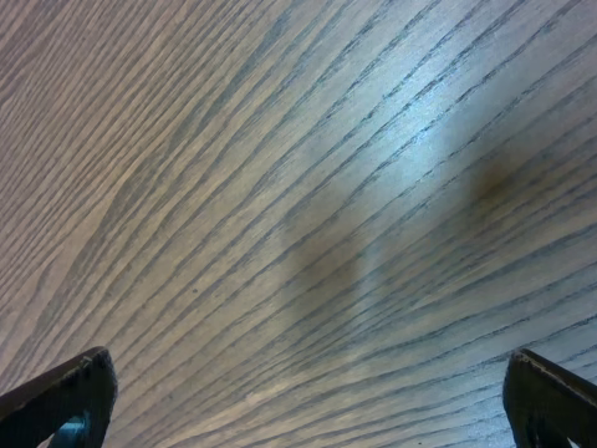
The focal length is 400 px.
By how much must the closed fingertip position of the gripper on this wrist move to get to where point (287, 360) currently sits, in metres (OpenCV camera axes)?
(-0.007, 0.026, 0.085)

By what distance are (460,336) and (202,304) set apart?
11.5 centimetres

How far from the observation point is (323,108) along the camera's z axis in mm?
151

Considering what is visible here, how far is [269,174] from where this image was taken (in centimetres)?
16.6

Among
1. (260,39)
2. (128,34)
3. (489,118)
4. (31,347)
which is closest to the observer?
(489,118)

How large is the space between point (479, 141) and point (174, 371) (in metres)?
0.179

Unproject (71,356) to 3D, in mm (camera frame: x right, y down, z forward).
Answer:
(-134, 78, 240)

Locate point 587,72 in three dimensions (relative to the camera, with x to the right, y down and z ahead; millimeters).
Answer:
(87, -45, 118)

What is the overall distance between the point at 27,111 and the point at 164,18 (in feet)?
0.328

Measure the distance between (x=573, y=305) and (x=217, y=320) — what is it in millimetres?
144

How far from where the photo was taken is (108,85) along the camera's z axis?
18.9 cm

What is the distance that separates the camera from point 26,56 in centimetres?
20.6

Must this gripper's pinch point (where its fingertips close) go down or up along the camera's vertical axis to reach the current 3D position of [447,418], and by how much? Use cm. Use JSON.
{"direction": "down", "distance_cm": 4.2}

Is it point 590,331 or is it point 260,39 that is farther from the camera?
point 260,39

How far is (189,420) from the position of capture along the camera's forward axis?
0.696 feet

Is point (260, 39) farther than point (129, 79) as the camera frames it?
No

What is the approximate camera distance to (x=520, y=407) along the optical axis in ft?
0.287

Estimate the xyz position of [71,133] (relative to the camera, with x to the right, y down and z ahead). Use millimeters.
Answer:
(-114, -45, 204)

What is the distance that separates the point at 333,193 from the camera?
15.6cm

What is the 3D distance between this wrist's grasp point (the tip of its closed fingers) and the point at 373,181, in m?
0.079

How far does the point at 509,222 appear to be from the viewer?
0.440 feet

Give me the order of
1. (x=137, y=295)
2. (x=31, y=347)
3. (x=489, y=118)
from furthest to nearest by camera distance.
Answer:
(x=31, y=347)
(x=137, y=295)
(x=489, y=118)

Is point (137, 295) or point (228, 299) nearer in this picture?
point (228, 299)

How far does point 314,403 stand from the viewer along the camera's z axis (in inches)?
7.07

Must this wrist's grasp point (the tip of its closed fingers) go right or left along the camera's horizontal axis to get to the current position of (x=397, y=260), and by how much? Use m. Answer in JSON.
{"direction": "right", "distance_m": 0.035}

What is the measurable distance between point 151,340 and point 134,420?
0.182 ft

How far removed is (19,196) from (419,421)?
0.779 ft
